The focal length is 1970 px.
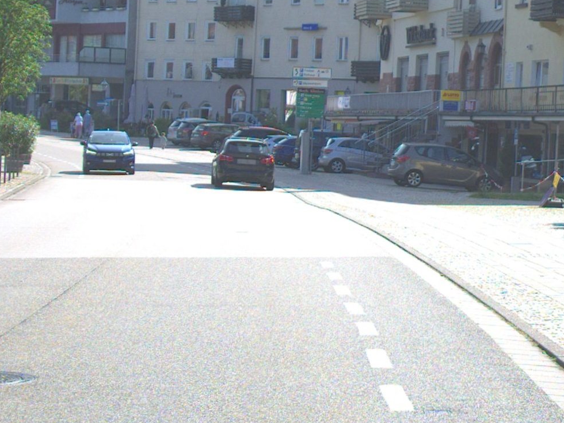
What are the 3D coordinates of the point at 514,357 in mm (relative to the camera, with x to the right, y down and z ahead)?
(1614, 1007, 13635)

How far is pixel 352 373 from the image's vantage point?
12.6 meters

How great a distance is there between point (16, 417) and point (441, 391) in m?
2.66

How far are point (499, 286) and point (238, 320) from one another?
15.2 feet

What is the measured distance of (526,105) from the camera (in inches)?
2798

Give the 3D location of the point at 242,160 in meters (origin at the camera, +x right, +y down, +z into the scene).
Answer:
(-1.18, -1.50, 58.68)

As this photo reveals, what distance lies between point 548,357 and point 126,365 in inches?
117

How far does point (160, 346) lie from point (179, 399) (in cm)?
292

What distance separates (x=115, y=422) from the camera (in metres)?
10.5

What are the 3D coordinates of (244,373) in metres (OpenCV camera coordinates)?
(-0.24, 1.03, 12.68)

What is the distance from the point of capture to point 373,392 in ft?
38.9

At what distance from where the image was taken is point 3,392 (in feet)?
38.1

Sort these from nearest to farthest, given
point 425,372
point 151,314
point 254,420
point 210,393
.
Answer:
point 254,420, point 210,393, point 425,372, point 151,314

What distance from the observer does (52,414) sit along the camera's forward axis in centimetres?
1085

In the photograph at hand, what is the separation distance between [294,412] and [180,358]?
268cm

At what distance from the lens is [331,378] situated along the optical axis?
40.9 feet

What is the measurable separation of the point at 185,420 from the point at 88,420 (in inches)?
20.4

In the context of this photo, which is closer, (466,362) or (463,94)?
(466,362)

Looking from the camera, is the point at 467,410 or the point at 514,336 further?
the point at 514,336

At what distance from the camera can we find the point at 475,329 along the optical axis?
15.5m

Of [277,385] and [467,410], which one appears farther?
[277,385]

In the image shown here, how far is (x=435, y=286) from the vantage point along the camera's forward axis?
20.0 m

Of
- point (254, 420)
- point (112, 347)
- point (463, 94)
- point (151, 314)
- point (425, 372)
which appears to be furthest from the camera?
point (463, 94)
